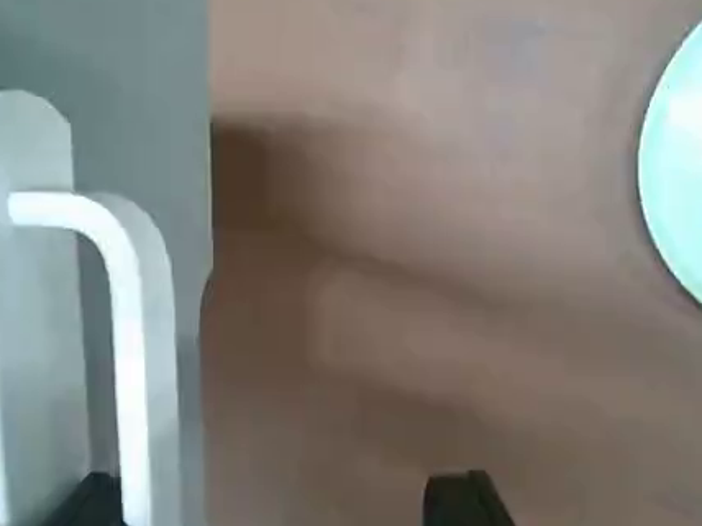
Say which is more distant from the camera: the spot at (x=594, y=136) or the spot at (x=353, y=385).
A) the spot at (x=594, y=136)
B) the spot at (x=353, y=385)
B

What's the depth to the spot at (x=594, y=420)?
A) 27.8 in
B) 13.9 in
B

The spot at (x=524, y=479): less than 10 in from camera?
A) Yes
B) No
B

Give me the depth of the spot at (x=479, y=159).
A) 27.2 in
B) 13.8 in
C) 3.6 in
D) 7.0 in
B

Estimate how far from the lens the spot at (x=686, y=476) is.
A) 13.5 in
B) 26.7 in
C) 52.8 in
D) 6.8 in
A

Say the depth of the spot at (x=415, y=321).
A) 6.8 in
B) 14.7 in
B

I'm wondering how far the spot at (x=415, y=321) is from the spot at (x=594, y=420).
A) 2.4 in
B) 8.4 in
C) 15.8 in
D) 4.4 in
D

